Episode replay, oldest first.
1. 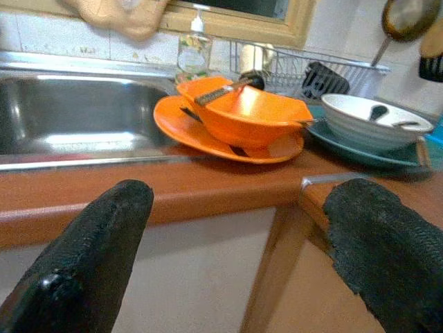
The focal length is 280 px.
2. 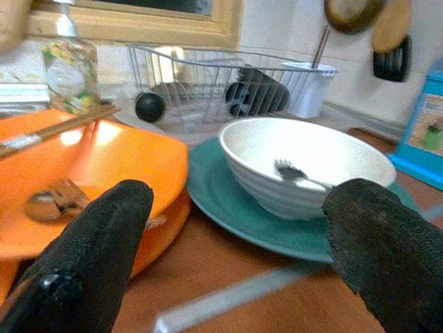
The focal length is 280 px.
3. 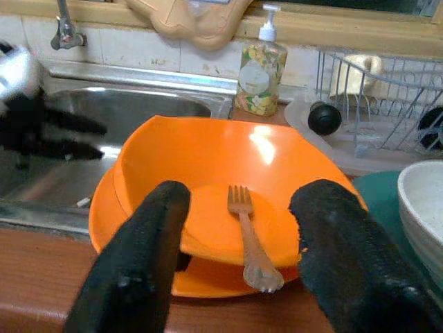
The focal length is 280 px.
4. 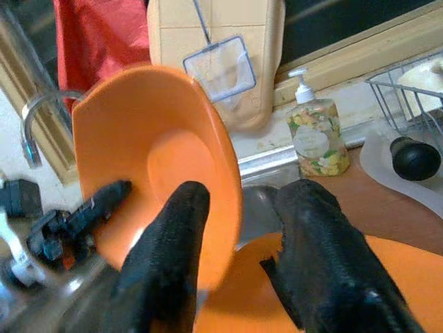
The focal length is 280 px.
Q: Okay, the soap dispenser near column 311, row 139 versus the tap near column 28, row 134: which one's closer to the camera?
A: The soap dispenser sits closer.
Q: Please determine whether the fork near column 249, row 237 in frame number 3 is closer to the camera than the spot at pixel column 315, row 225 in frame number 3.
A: no
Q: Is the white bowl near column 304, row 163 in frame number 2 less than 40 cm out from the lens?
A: yes
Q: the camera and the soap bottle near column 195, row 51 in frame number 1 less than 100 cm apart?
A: yes
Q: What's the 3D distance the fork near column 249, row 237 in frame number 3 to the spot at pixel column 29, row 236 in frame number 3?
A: They're about 18.1 cm apart.
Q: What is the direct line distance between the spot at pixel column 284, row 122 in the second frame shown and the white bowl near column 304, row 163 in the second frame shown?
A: I get 5.5 cm.
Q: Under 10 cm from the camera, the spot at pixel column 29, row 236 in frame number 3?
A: no
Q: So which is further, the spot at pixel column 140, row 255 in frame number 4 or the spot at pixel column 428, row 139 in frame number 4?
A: The spot at pixel column 428, row 139 in frame number 4 is the more distant one.
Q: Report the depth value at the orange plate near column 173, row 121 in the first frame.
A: Looks like 40.1 cm.
